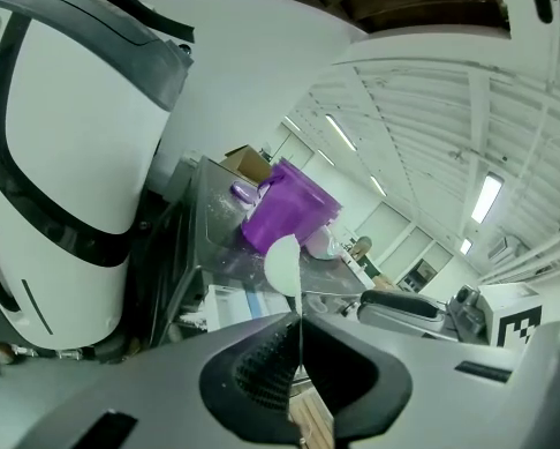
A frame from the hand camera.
* **measured depth of the scoop located at 281,266:** 13.4 centimeters.
* **nearer of the point at 388,367 and the point at 277,194:** The point at 388,367.
* **the tub located at 286,207/the point at 363,113 closer to camera:** The tub located at 286,207.
